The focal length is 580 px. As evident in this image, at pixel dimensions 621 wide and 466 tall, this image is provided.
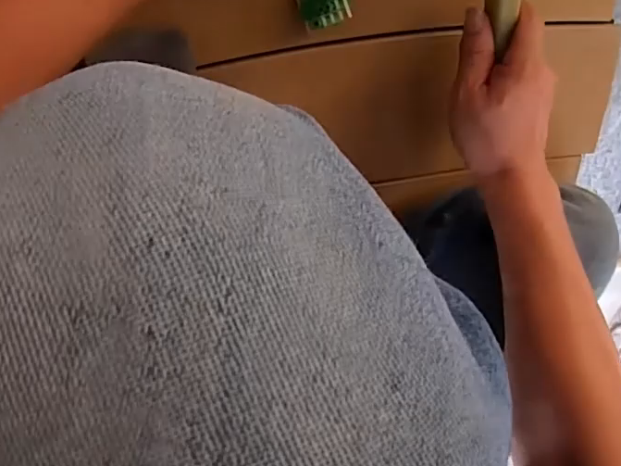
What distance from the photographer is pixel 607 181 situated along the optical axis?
2.022 ft

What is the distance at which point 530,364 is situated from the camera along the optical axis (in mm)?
373

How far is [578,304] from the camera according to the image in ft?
1.204

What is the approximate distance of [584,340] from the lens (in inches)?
13.94

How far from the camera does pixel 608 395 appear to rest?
33.8cm

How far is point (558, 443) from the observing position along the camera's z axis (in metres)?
0.349

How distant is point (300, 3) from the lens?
387 mm
